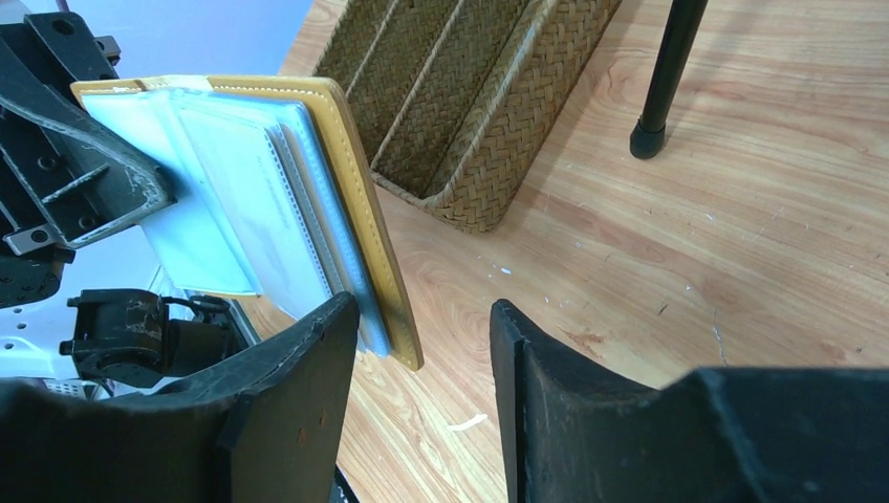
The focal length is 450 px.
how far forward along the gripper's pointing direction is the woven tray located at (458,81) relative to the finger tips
0.251 m

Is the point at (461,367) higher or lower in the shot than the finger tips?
lower

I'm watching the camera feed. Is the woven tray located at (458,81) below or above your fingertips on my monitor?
above

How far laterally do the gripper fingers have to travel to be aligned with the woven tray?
right: 0.020 m

